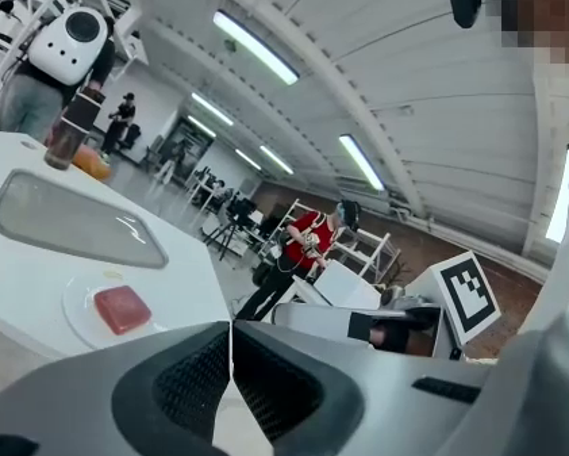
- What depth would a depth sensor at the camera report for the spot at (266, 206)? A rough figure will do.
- 5.2 m
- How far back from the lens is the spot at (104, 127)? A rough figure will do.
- 3.5 m
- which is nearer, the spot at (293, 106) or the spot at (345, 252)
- the spot at (293, 106)
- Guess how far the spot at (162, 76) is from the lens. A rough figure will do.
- 3.6 m
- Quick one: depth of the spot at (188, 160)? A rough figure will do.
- 4.3 m
